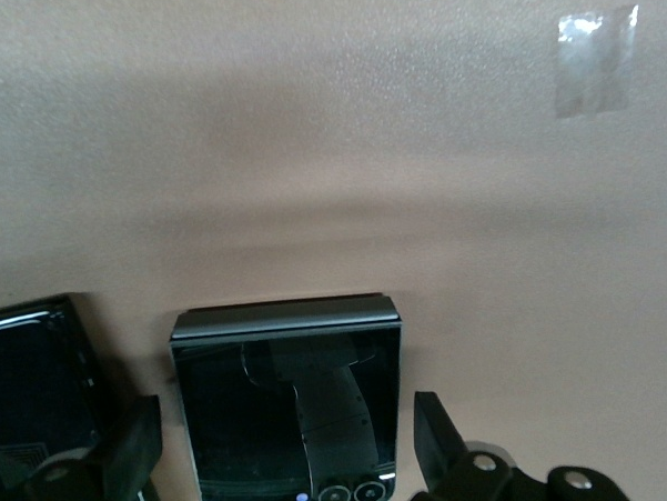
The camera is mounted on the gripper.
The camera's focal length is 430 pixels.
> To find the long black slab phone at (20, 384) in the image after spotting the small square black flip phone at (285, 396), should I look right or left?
left
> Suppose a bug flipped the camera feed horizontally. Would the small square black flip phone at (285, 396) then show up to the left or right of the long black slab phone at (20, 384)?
left
